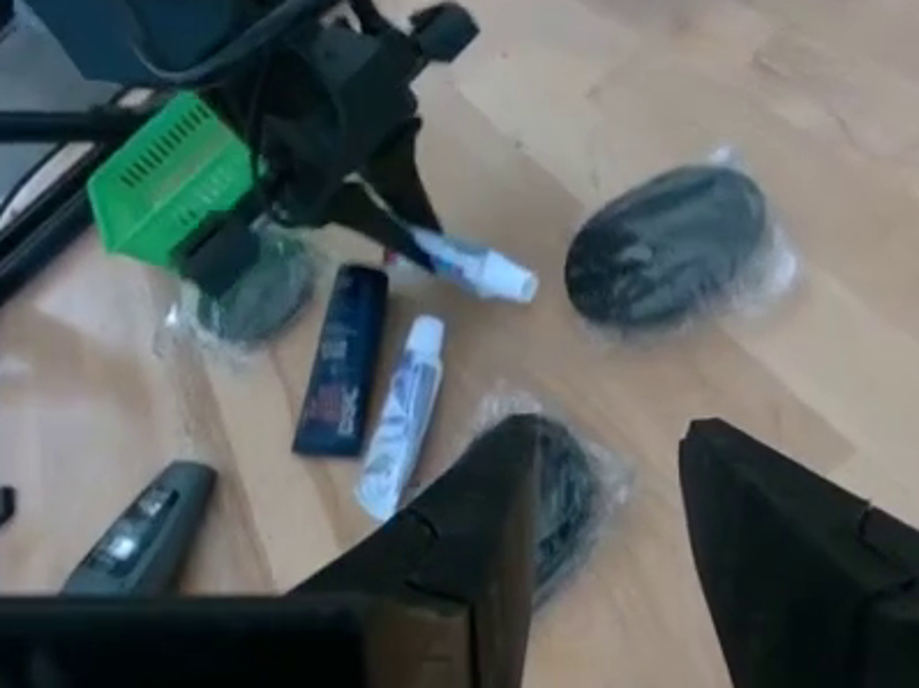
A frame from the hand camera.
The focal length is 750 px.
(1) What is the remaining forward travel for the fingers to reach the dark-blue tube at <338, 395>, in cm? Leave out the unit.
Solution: 24.8
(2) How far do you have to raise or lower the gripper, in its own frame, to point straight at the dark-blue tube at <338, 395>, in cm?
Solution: down by 11.5
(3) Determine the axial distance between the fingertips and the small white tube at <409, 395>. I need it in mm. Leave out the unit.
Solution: 219
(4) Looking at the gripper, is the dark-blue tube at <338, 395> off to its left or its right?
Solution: left
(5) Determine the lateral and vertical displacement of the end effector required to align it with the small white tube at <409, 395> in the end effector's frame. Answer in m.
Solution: left by 0.070, then down by 0.100
